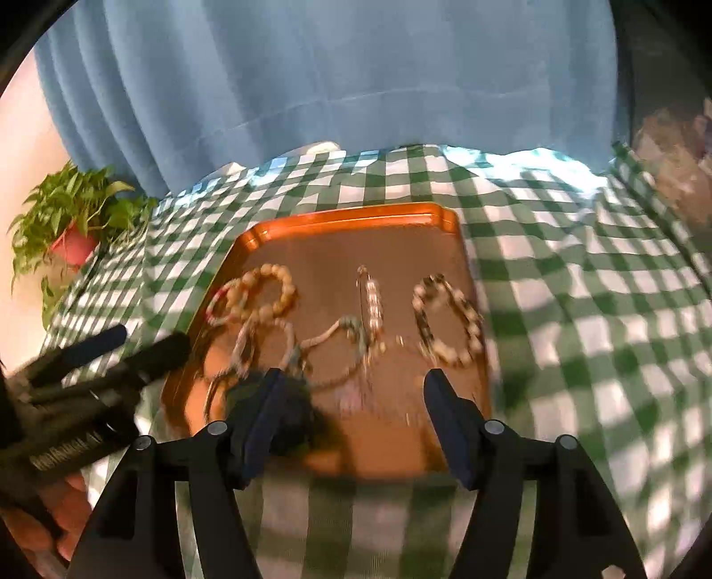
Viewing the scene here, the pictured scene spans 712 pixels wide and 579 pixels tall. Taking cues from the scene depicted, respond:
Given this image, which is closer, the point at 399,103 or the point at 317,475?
the point at 317,475

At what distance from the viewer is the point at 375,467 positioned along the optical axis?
141mm

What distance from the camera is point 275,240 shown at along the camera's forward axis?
310 mm

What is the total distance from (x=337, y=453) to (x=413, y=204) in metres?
0.24

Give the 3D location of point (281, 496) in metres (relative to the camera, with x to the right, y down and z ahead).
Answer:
(-0.046, 0.122, 0.137)

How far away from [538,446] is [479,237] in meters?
0.22

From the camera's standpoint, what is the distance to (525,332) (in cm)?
17.3

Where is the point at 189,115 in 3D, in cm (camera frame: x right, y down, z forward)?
(-33.0, -37.3, 37.5)

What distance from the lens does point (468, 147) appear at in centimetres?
33.2

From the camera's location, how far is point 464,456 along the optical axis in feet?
0.22

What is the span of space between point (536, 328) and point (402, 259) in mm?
132

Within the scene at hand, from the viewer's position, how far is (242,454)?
65 millimetres

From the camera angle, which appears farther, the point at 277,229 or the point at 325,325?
the point at 277,229

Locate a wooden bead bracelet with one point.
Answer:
[267, 290]

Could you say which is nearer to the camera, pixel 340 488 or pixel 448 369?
pixel 340 488

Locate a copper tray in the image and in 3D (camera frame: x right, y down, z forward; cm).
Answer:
(347, 219), at (-0.7, -9.1, 29.2)

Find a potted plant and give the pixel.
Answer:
[76,218]

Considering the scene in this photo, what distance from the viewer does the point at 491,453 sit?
0.205 ft

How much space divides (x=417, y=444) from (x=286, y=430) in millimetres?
79

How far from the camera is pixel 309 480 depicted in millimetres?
141

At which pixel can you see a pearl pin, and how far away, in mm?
(372, 299), 221 mm
